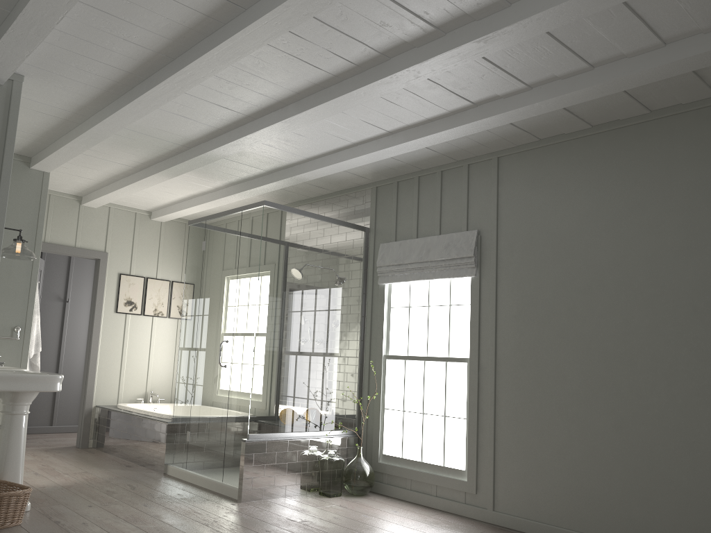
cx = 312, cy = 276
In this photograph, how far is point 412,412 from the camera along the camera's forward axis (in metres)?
5.10

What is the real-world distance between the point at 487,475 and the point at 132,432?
3477 millimetres

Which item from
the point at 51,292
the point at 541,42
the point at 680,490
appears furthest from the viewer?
the point at 51,292

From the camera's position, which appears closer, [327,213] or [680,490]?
[680,490]

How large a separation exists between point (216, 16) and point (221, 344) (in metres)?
2.75

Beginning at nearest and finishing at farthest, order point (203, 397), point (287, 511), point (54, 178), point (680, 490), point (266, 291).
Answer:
point (680, 490), point (287, 511), point (266, 291), point (203, 397), point (54, 178)

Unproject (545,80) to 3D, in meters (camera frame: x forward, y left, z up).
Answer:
(3.60, -1.37, 1.15)

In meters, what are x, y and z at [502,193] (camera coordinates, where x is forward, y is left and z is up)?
(4.71, -1.46, 0.63)

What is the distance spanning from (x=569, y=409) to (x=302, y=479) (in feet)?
7.09

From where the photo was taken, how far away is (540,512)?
415 centimetres

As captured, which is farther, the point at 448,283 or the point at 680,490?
the point at 448,283

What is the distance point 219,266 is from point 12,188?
200cm

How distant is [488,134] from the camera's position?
4458 millimetres

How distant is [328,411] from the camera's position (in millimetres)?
5311

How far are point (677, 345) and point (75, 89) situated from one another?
412cm

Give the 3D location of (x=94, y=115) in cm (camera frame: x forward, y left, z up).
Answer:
(448, 159, 117)

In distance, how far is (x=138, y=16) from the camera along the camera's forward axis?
3.15m

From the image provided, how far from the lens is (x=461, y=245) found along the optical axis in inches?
192

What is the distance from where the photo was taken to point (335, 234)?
18.1 feet

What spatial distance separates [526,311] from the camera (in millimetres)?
4423

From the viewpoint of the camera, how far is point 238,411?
489cm

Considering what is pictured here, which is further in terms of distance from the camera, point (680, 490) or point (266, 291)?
point (266, 291)

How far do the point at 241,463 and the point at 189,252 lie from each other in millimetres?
2113
